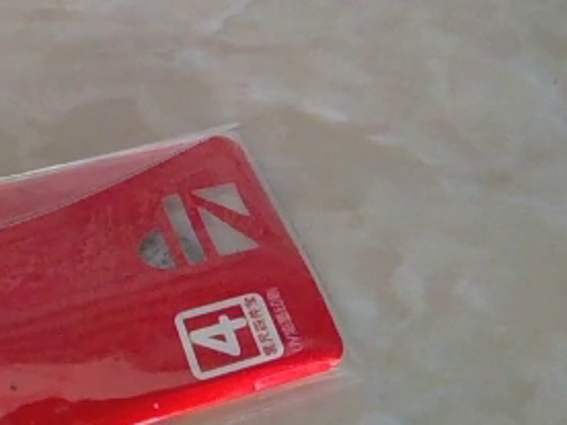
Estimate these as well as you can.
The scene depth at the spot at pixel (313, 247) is 0.223 m.
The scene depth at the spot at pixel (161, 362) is 0.187 m.
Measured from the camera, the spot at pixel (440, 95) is 0.269 m away.
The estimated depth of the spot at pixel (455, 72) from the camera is 0.277 m.
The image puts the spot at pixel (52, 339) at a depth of 0.186 m.
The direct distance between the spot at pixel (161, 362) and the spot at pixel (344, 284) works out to 0.055 m.
